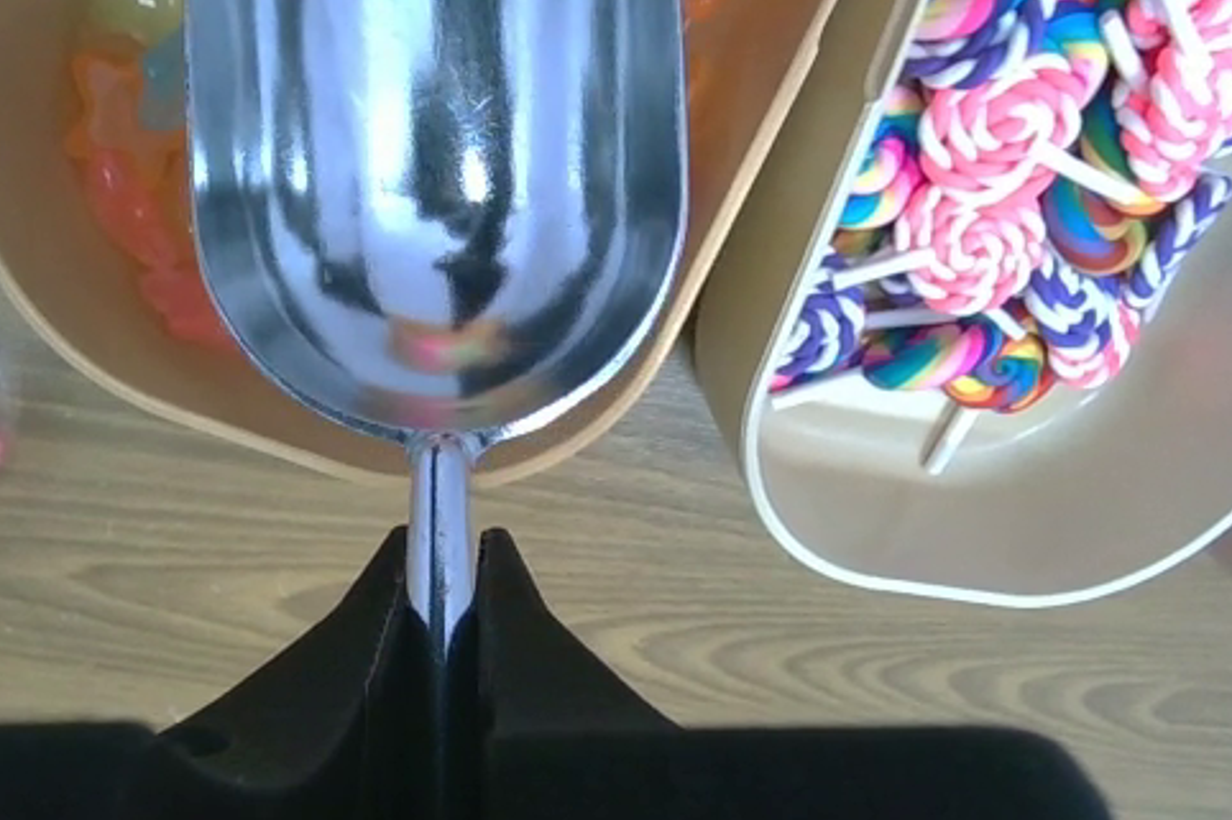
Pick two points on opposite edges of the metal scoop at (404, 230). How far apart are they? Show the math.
Physical size ≈ 5.2 cm
Endpoints: (198, 234), (681, 225)
Size in pixels = √((681 - 198)² + (234 - 225)²) = 483 px
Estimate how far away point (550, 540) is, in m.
0.228
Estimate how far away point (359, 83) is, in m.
0.099
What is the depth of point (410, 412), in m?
0.110
